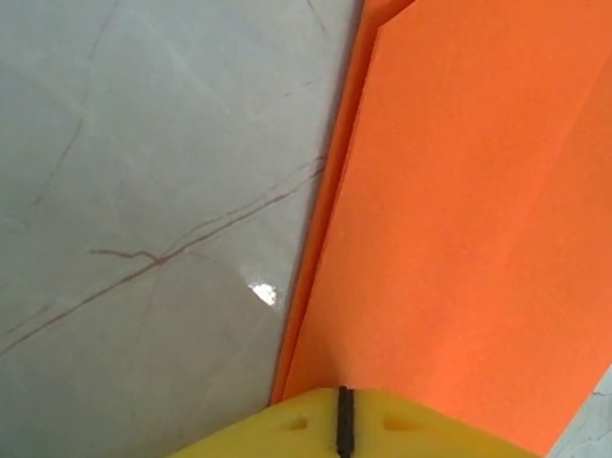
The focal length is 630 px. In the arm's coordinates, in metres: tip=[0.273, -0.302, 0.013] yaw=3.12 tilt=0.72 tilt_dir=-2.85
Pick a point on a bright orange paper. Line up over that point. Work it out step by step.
Bright orange paper: pixel (481, 259)
Spot straight below the gripper: (333, 417)
Gap right in the image ~ 0.032 m
Gap up in the image ~ 0.019 m
Image right, in the arm's axes = (cos(yaw), sin(yaw)) = (cos(3.12), sin(3.12)) = (-1.000, 0.022)
Image up, in the arm's axes = (-sin(yaw), cos(yaw)) = (-0.022, -1.000)
Move = gap right * image right + gap up * image up = 0.032 * (-1.000, 0.022) + 0.019 * (-0.022, -1.000) = (-0.032, -0.018) m
Target = tip + move = (0.273, -0.302) + (-0.032, -0.018) = (0.241, -0.320) m
Distance to move = sqrt((-0.032)**2 + (-0.018)**2) = 0.037 m
Already lined up (within 0.02 m)? 0.037 >= 0.02, so no
